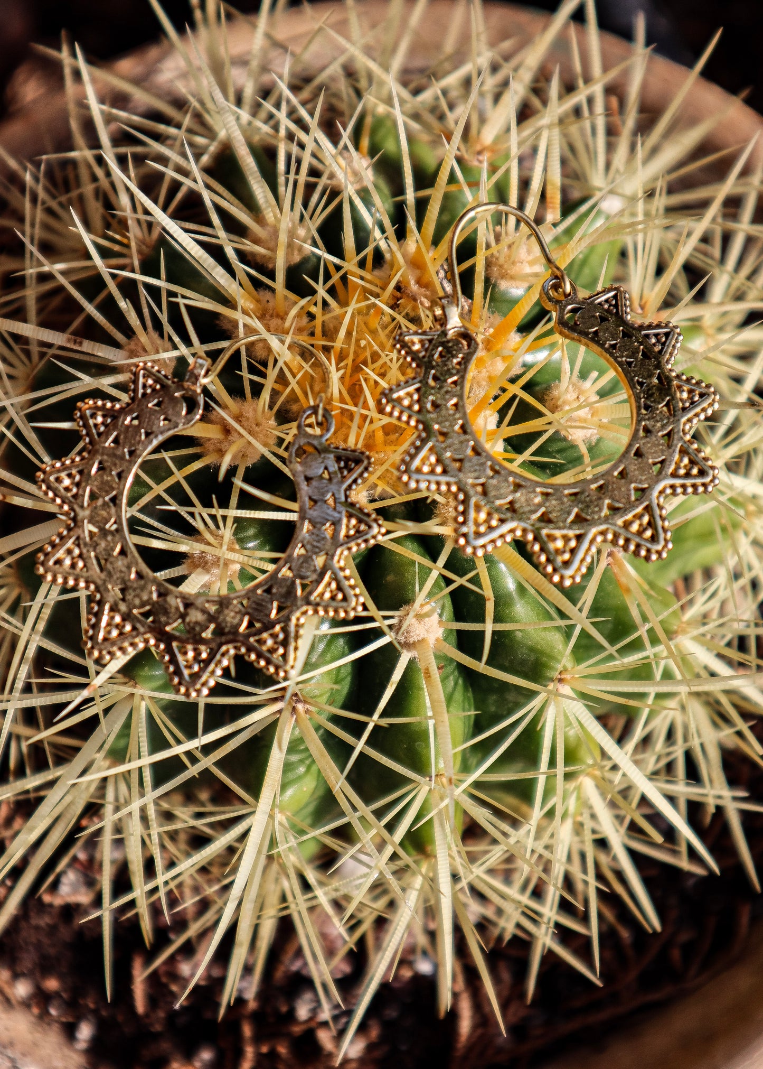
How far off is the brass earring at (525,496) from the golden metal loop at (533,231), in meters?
0.032 meters

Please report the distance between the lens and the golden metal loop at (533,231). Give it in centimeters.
15.5 centimeters

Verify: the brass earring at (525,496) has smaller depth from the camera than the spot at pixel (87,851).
yes

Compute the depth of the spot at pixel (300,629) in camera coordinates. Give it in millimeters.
149 millimeters

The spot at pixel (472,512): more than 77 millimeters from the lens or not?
yes

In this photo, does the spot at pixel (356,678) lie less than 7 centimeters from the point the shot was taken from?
no

